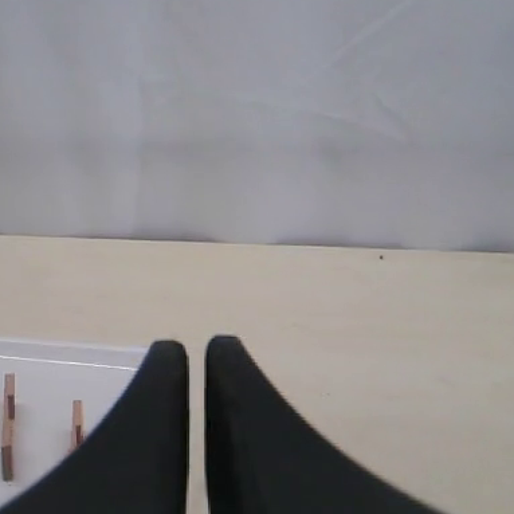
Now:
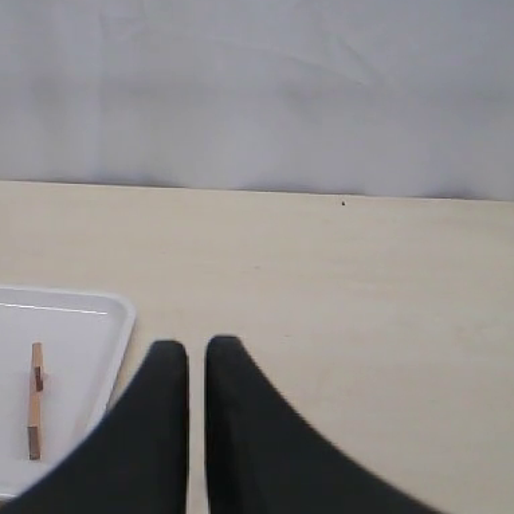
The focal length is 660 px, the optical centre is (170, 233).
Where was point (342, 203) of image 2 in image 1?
[380, 257]
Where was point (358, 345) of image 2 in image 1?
[400, 405]
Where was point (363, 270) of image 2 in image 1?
[402, 326]
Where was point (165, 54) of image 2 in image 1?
[200, 114]
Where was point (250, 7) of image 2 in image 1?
[283, 68]
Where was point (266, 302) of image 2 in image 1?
[304, 359]
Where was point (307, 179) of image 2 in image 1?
[343, 233]
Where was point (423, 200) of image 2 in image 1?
[461, 254]
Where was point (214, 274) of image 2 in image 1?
[251, 330]
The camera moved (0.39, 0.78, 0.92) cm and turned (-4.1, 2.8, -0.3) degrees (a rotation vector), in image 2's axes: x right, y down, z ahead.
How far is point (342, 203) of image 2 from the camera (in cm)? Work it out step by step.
Same point in image 1: (380, 257)
Lens distortion: small
Corrected for the turn = (380, 257) rotated by (4.1, -2.8, 0.3) degrees = (345, 211)
Shift in y = 211 - 203 = 8 px, too small to triangulate
Depth by eye ~ 69.2 cm
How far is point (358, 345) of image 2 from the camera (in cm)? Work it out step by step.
Same point in image 1: (400, 405)
Lens distortion: small
Corrected for the turn = (400, 405) rotated by (4.1, -2.8, 0.3) degrees = (360, 354)
Shift in y = 354 - 345 = 9 px, too small to triangulate
Depth by eye ~ 47.8 cm
